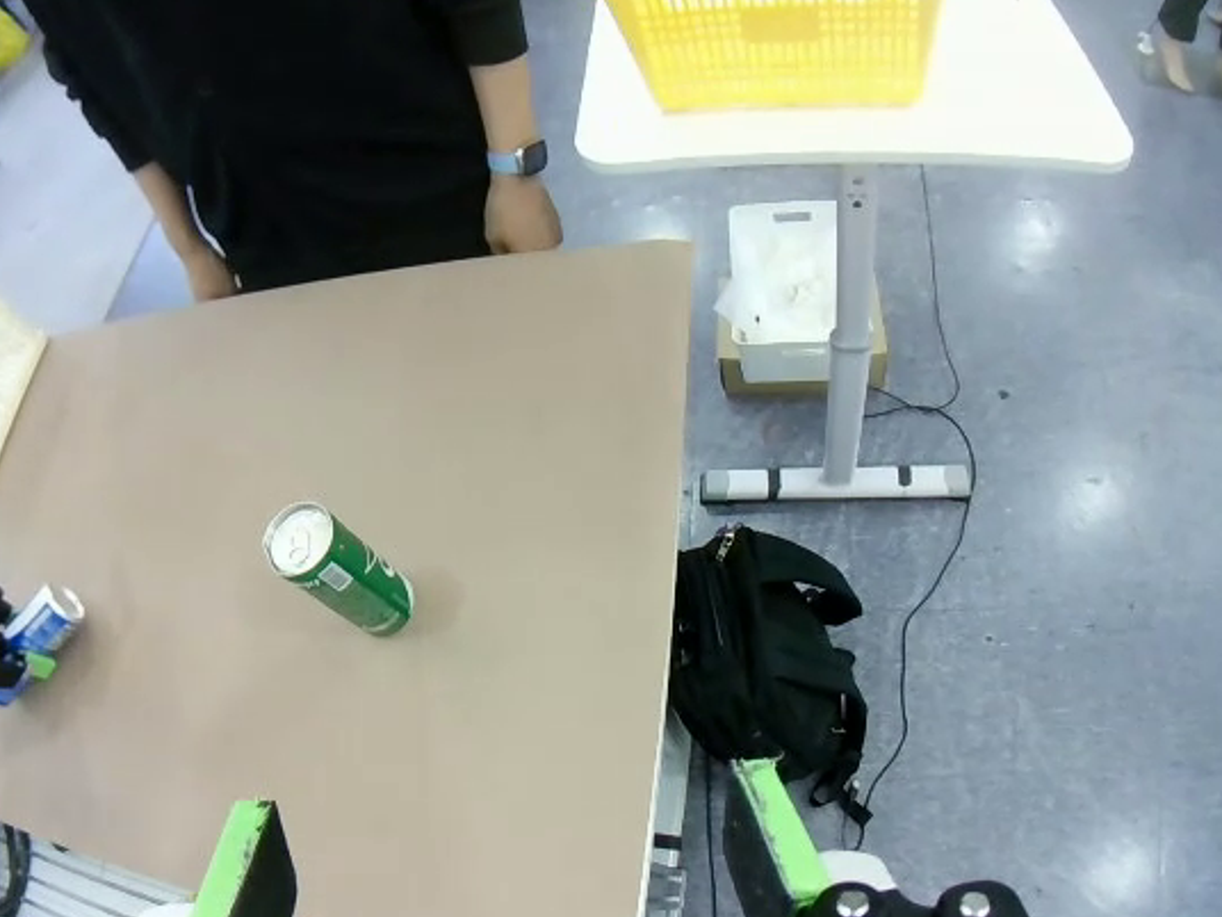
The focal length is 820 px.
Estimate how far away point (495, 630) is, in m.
0.602
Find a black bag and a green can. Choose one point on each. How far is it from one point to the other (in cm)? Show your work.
Black bag: pixel (762, 658), depth: about 104.4 cm
Green can: pixel (340, 573), depth: about 52.7 cm
Gap across the image: about 46.3 cm
Depth gap = 104.4 - 52.7 = 51.7 cm
Total distance = sqrt(gap across the image^2 + depth gap^2) = sqrt(46.3^2 + 51.7^2) = 69.4 cm
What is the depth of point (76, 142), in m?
3.429
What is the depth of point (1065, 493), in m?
1.340
